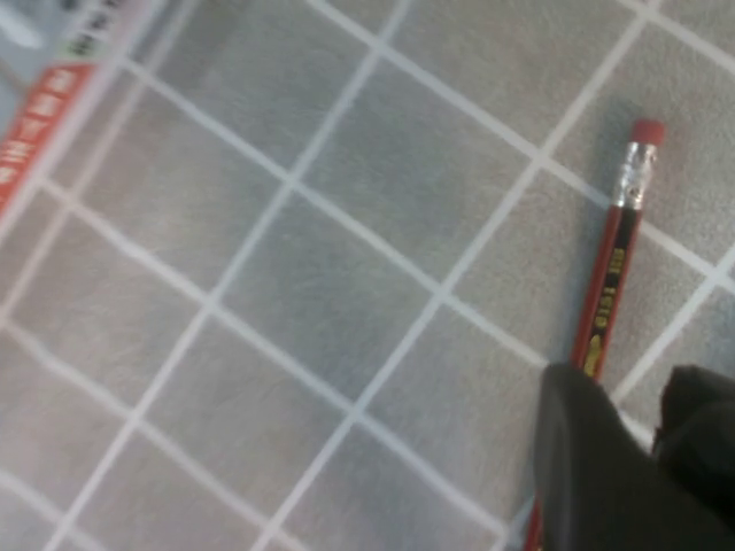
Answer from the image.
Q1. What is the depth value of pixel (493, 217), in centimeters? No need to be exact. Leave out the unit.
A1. 17

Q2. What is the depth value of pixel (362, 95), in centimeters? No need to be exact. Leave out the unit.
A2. 17

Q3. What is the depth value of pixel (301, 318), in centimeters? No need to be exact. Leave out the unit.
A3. 18

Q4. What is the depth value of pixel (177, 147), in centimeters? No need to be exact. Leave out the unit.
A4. 18

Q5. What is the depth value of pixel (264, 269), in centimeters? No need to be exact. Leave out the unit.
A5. 18

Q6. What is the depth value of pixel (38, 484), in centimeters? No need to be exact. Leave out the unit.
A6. 20

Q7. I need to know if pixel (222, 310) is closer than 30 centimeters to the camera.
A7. yes

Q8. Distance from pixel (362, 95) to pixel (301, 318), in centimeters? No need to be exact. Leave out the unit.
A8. 6

